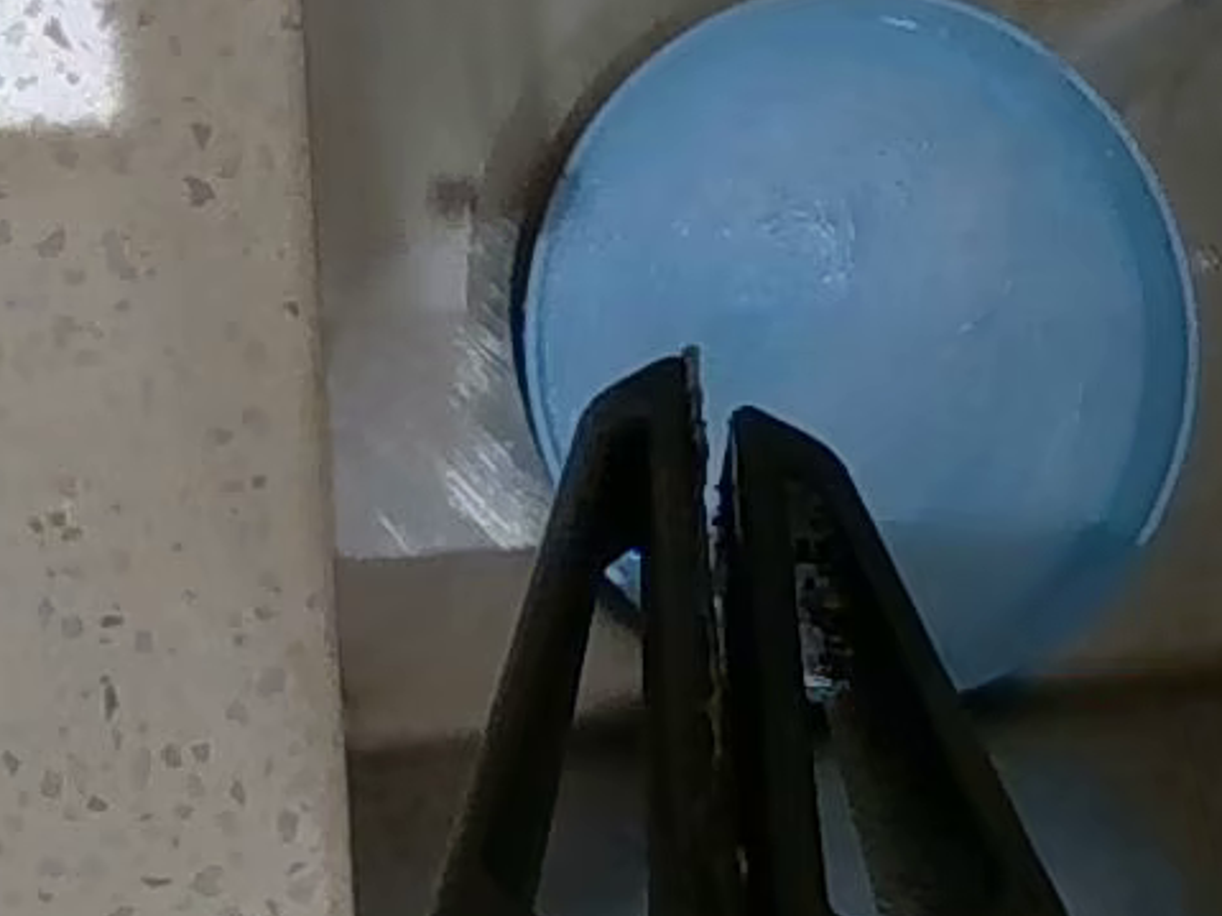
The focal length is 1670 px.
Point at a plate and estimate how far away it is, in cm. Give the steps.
Position in the image: (858, 307)
Opposite edges: (574, 142), (1184, 457)
Span in the image = sqrt((1184 - 574)**2 + (457 - 142)**2) = 687 px
Physical span ~ 19.9 cm
Distance = focal length * physical span / span in the image = 1670 * 19.9 / 687 = 48.4 cm
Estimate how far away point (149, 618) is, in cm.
22.9
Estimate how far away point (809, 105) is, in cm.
46.6
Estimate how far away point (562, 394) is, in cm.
45.5
